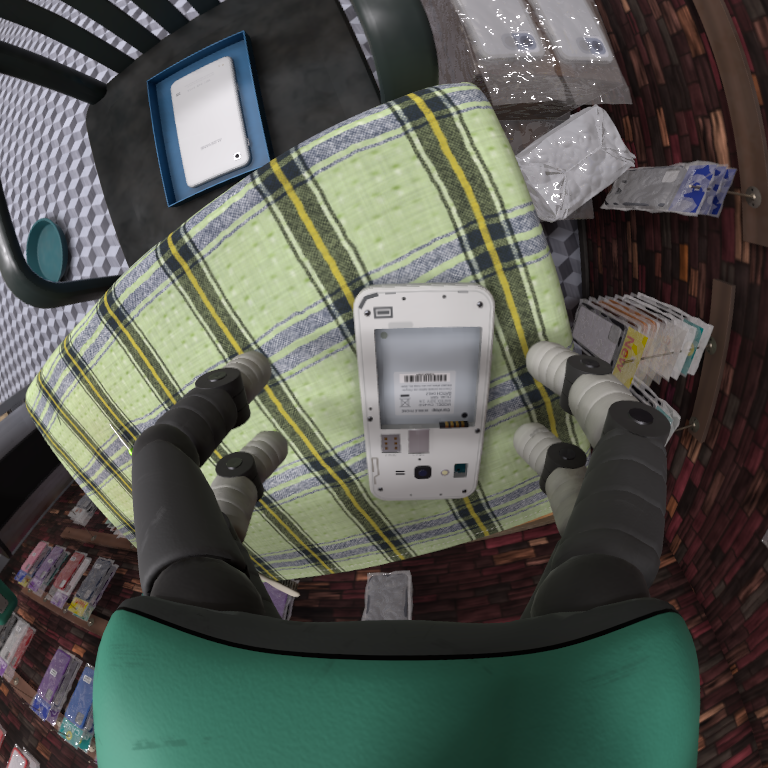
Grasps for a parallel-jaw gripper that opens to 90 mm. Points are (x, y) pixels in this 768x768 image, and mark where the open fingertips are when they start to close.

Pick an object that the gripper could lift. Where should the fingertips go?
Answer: [[344, 407], [503, 402]]

